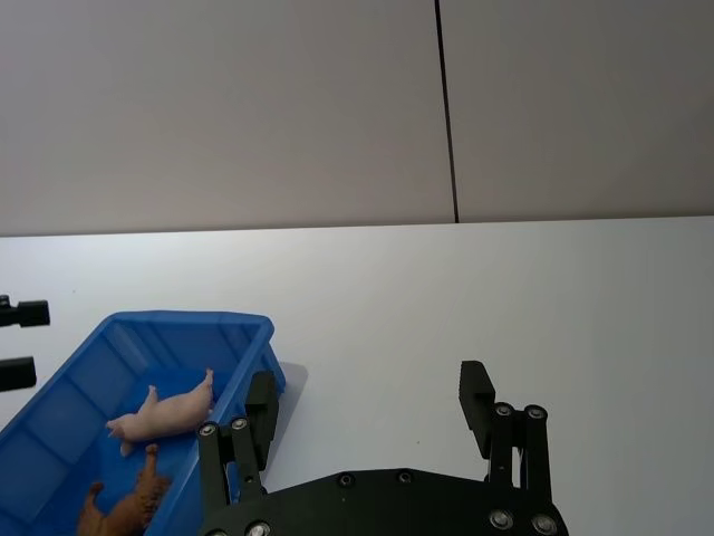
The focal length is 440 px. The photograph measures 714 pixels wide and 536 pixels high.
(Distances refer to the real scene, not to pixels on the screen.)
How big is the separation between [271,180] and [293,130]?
0.279ft

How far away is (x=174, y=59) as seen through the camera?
520 mm

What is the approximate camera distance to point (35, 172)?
0.708m

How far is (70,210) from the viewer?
744mm

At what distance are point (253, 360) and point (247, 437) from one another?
20.2cm

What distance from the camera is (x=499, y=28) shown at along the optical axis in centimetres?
40.9

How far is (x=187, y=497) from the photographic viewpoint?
270mm

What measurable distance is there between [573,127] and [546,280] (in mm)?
160

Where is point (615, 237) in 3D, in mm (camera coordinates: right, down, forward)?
(277, -33, 462)

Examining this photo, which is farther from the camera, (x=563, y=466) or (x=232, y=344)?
(x=232, y=344)

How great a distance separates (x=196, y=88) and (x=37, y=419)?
0.396 m

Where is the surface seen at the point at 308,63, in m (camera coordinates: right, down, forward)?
(-0.050, -0.226, 0.481)

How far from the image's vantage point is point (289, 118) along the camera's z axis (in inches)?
20.93

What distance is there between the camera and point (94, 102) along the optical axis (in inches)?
23.21

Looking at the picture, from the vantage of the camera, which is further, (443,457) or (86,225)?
(86,225)

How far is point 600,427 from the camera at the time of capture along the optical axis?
1.029 feet

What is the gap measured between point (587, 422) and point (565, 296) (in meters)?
0.134

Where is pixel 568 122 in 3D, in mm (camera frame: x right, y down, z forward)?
(219, -149, 446)

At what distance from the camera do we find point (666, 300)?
0.387 m

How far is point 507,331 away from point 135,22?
0.530 meters

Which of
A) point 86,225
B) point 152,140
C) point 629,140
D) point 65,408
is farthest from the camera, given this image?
point 86,225

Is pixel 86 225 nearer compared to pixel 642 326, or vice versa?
pixel 642 326

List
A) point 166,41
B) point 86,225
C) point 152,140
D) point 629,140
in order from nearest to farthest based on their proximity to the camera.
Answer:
point 629,140 → point 166,41 → point 152,140 → point 86,225
